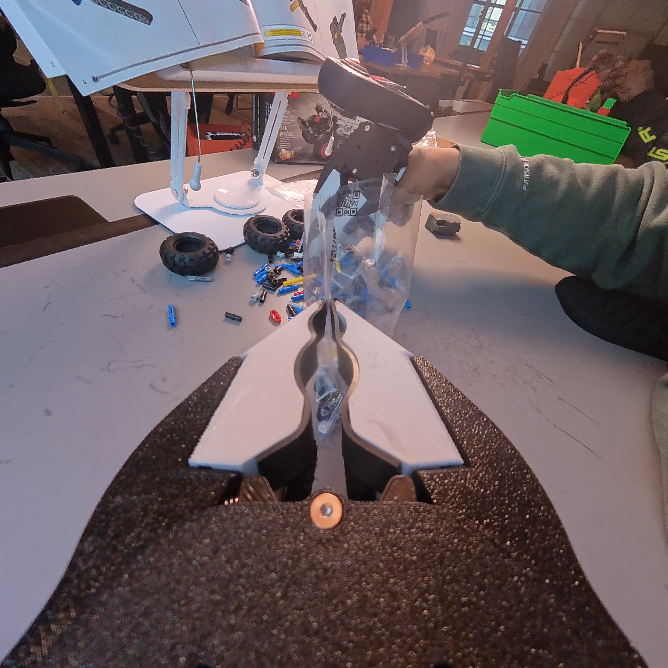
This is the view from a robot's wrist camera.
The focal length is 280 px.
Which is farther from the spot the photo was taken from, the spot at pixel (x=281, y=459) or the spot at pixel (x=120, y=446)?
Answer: the spot at pixel (x=120, y=446)
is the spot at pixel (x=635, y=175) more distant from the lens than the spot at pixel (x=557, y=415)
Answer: yep
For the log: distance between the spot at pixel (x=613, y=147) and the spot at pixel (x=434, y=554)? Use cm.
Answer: ~89.8 cm
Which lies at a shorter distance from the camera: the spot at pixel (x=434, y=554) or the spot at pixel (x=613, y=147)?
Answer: the spot at pixel (x=434, y=554)
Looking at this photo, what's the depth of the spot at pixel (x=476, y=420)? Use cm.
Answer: ~7.5 cm
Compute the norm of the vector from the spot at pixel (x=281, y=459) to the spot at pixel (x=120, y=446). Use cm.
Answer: ~17.5 cm
